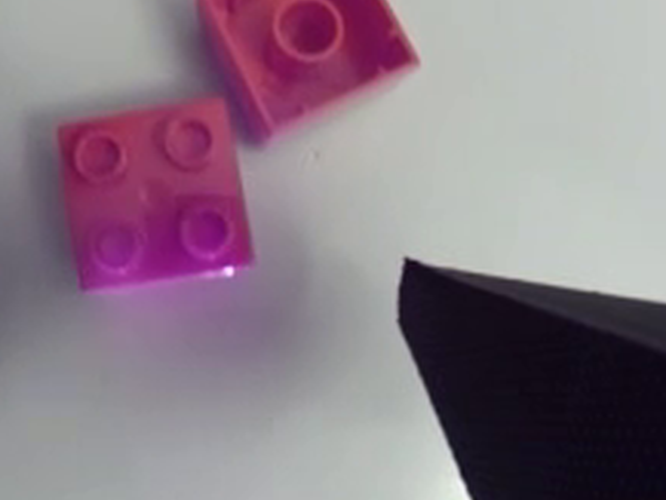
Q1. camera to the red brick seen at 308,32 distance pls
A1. 12.9 cm

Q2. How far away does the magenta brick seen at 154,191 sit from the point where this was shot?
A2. 12.0 cm

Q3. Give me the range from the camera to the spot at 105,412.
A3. 13.7 cm

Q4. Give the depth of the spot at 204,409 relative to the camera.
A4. 14.0 cm

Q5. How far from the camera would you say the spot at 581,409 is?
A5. 6.8 cm

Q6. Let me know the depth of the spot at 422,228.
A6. 14.9 cm

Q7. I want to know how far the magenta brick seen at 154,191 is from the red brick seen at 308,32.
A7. 4.2 cm

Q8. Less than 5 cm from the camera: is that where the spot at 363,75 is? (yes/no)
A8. No

